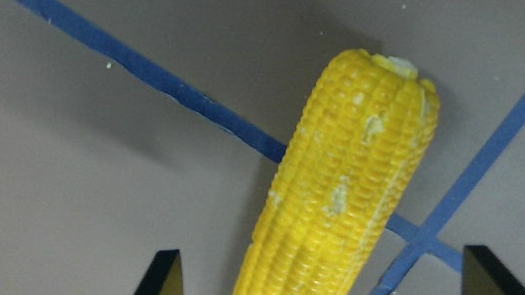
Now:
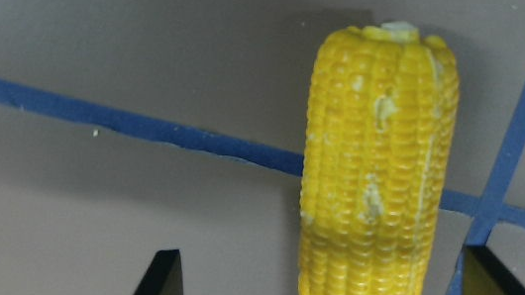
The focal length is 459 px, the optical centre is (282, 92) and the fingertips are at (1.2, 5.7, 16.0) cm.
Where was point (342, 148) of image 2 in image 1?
[327, 148]
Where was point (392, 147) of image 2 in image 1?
[369, 159]
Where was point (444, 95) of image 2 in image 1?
[423, 131]
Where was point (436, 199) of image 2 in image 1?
[388, 214]
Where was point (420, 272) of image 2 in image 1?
[356, 272]
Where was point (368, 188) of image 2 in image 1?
[339, 187]
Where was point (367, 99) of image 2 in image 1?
[361, 114]
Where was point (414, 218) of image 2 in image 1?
[367, 224]
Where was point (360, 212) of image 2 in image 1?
[325, 205]
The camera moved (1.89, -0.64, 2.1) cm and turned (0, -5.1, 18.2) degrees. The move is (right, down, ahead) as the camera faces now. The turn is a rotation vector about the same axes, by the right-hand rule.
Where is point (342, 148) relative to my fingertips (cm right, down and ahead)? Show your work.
Match in image 1: (327, 148)
Lens distortion: small
Corrected for the turn = (327, 148) rotated by (0, 5.1, -18.2) degrees = (384, 125)
Shift in x = 384 - 342 = 42 px
Pixels from centre = 384 - 282 = 102 px
Depth = (focal length * move right - pixels from centre * move ahead) / shift = (459 * 1.89 - 102 * 2.1) / 42 = (867.51 - 214.2) / 42 = 653.31 / 42 = 15.6 cm
Right of the camera = (x - centre x) * depth / focal length = (342 - 282) * 15.6 / 459 = 2.0 cm
Down from the camera = (y - centre y) * depth / focal length = (148 - 92) * 15.6 / 459 = 1.9 cm
From the fingertips = (right, down, depth) - fingertips = (2.0, 1.9, 15.6) - (1.2, 5.7, 16.0) = (0.8, -3.8, -0.4) cm
Between the fingers? no
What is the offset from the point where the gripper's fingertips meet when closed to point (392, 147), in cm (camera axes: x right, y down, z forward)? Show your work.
Match in image 1: (369, 159)
Lens distortion: small
Corrected for the turn = (369, 159) rotated by (0, 5.1, -18.2) degrees = (429, 123)
Shift in x = 429 - 392 = 37 px
Pixels from centre = 429 - 282 = 147 px
Depth = (focal length * move right - pixels from centre * move ahead) / shift = (459 * 1.89 - 147 * 2.1) / 37 = (867.51 - 308.7) / 37 = 558.81 / 37 = 15.1 cm
Right of the camera = (x - centre x) * depth / focal length = (392 - 282) * 15.1 / 459 = 3.6 cm
Down from the camera = (y - centre y) * depth / focal length = (147 - 92) * 15.1 / 459 = 1.8 cm
From the fingertips = (right, down, depth) - fingertips = (3.6, 1.8, 15.1) - (1.2, 5.7, 16.0) = (2.4, -3.9, -0.9) cm
Between the fingers? no
